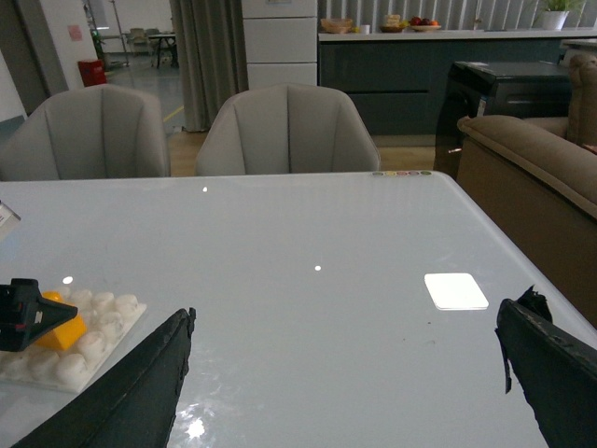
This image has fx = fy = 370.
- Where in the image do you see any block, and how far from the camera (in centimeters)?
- (62, 332), 37.8 centimetres
